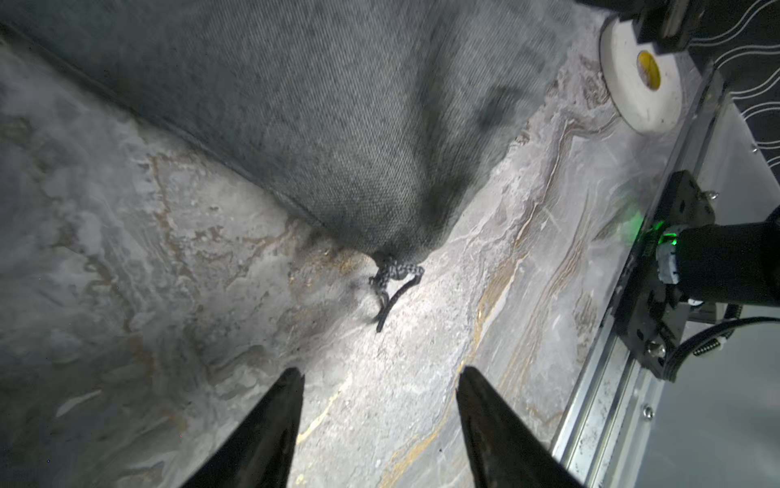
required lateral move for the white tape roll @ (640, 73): right
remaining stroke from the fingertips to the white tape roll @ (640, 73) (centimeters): 25.9
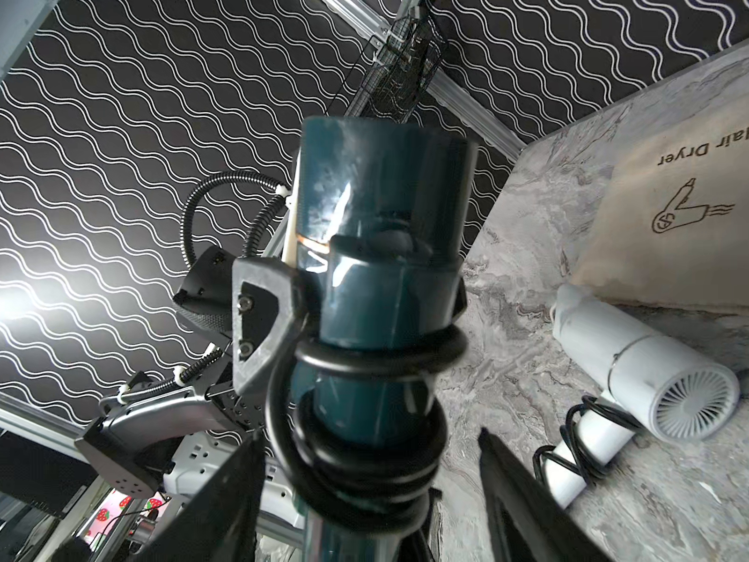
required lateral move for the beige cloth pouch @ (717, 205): right
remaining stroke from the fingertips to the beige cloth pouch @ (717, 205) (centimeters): 24.5
